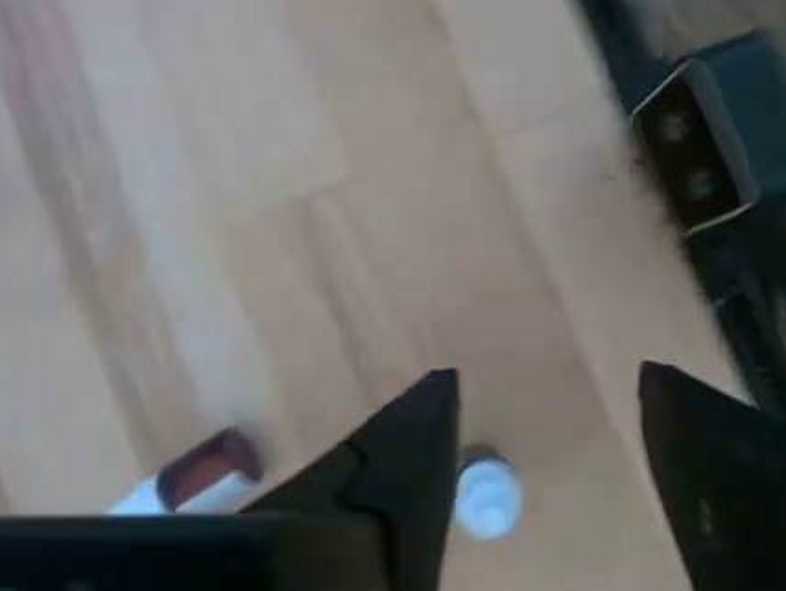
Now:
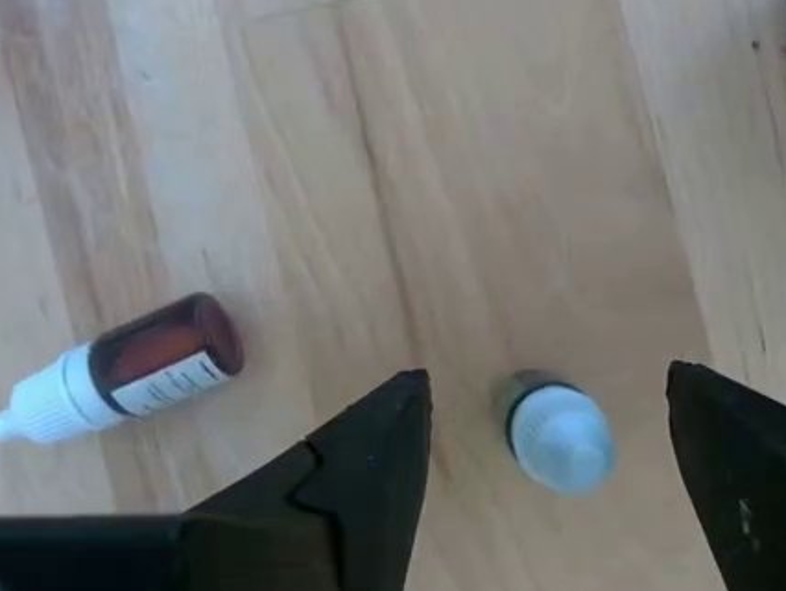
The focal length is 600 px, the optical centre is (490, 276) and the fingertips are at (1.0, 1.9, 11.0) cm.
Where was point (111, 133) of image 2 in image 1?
[150, 320]
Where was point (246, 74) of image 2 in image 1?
[240, 261]
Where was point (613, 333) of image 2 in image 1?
[528, 409]
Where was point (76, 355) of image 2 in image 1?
[147, 486]
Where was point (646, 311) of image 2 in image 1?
[551, 388]
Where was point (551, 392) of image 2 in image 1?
[480, 466]
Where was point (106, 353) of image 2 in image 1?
[167, 483]
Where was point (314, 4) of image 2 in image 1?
[282, 205]
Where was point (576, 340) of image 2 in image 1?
[502, 417]
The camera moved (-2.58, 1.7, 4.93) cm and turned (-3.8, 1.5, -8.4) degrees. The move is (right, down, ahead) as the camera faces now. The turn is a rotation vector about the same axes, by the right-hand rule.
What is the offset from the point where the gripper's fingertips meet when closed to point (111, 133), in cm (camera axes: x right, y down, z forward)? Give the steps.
Same point in image 1: (150, 320)
Lens distortion: small
With the camera's turn undone = (150, 320) rotated by (3.8, -1.5, 8.4) degrees = (129, 229)
Shift in y = 229 - 133 = 96 px
Pixels from centre = 229 - 276 = -47 px
Depth = (focal length * move down - pixels from centre * move ahead) / shift = (600 * 1.7 - (-47) * 4.93) / 96 = (1020 - (-231.71)) / 96 = 1251.71 / 96 = 13.0 cm
Right of the camera = (x - centre x) * depth / focal length = (111 - 490) * 13.0 / 600 = -8.2 cm
Down from the camera = (y - centre y) * depth / focal length = (133 - 276) * 13.0 / 600 = -3.1 cm
Offset = (right, down, depth) - fingertips = (-8.2, -3.1, 13.0) - (1.0, 1.9, 11.0) = (-9.2, -5.0, 2.0) cm
Would closing now pinch that exact spot? no
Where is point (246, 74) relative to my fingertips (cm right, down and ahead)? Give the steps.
Same point in image 1: (240, 261)
Lens distortion: small
With the camera's turn undone = (240, 261) rotated by (3.8, -1.5, 8.4) degrees = (228, 183)
Shift in y = 183 - 74 = 109 px
Pixels from centre = 183 - 276 = -93 px
Depth = (focal length * move down - pixels from centre * move ahead) / shift = (600 * 1.7 - (-93) * 4.93) / 109 = (1020 - (-458.49)) / 109 = 1478.49 / 109 = 13.6 cm
Right of the camera = (x - centre x) * depth / focal length = (246 - 490) * 13.6 / 600 = -5.5 cm
Down from the camera = (y - centre y) * depth / focal length = (74 - 276) * 13.6 / 600 = -4.6 cm
Offset = (right, down, depth) - fingertips = (-5.5, -4.6, 13.6) - (1.0, 1.9, 11.0) = (-6.5, -6.5, 2.6) cm
Would closing now pinch that exact spot? no
